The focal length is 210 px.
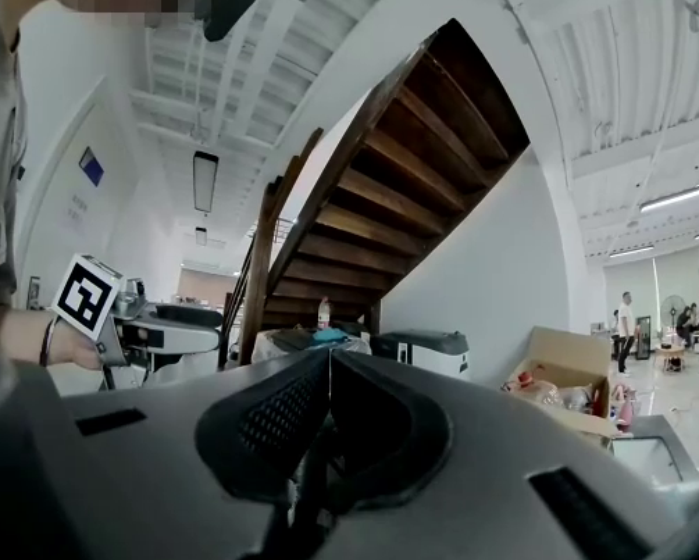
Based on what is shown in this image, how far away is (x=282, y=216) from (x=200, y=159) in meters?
0.878

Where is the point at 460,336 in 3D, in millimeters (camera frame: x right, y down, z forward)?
(771, 408, 1389)

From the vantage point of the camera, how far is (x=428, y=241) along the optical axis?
186.2cm

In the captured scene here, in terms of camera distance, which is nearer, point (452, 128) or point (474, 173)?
point (452, 128)

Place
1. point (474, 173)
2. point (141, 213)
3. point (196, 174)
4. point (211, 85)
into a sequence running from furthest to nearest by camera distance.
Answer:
point (141, 213)
point (196, 174)
point (474, 173)
point (211, 85)

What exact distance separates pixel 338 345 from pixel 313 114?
1279mm

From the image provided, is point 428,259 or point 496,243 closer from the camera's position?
point 496,243

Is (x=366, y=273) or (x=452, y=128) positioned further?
(x=366, y=273)

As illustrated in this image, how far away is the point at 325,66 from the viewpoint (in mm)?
672

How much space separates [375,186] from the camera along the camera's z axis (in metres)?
1.232

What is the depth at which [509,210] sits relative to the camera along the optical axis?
1.358 m

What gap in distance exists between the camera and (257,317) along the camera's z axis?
164.1 centimetres

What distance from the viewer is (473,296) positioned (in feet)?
5.170

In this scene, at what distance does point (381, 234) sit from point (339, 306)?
1010 millimetres

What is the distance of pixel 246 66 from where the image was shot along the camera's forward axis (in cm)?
66.0

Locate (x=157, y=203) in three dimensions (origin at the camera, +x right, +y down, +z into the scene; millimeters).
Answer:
(-2576, -952, 2048)

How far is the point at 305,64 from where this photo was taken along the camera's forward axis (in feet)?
2.731

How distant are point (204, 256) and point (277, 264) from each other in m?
4.492

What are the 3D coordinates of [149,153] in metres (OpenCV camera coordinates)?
(-1.979, -1.190, 1.310)

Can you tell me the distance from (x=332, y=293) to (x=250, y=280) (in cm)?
79.8

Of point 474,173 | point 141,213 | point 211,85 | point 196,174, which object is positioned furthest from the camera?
point 141,213

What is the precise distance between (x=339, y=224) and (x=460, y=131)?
100.3 cm

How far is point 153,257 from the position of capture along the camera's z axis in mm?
2423
